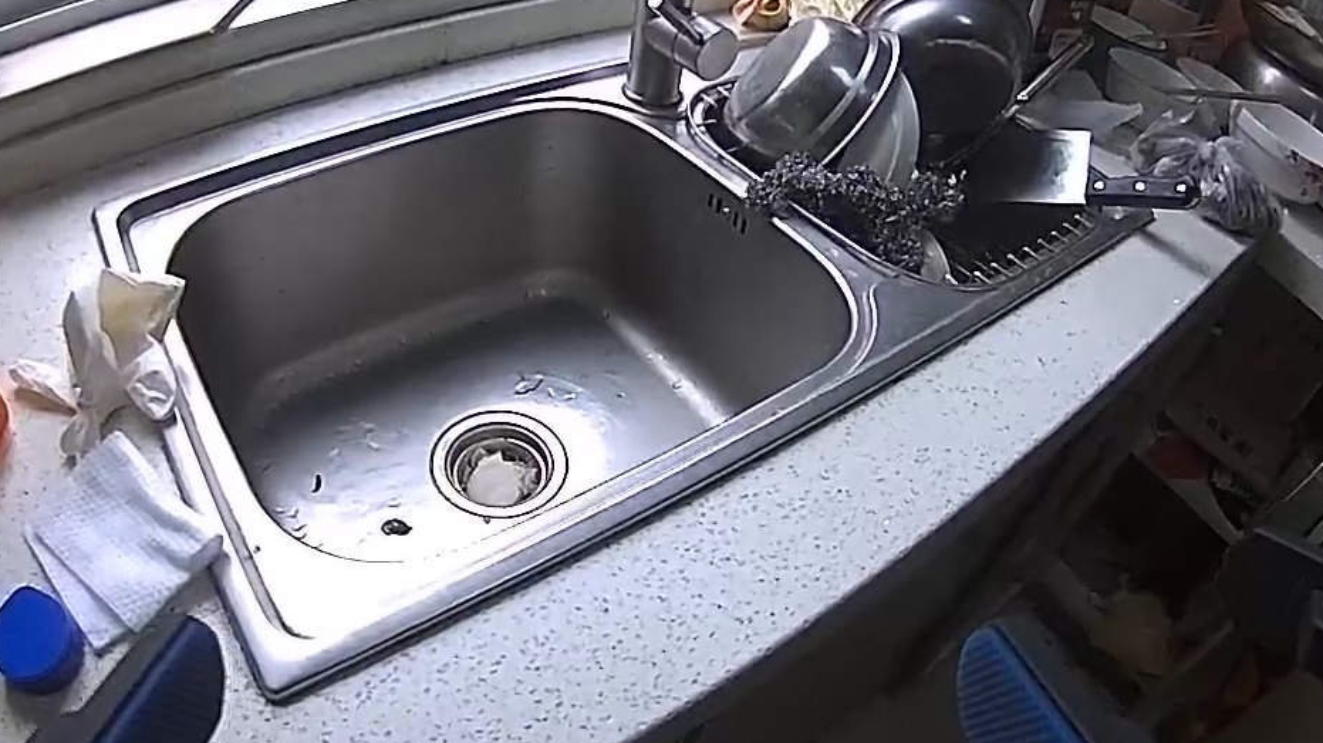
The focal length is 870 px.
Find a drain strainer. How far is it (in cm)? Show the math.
Pixel: (496, 465)
Edge pixels: (432, 464), (566, 464)
Span in the image = 566 - 432 = 134 px
Real span: about 10.4 cm
Depth = focal length * real span / span in the image = 870 * 10.4 / 134 = 67.5 cm
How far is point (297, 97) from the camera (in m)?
0.663
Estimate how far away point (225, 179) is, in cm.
58.4
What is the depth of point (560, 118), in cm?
69.3
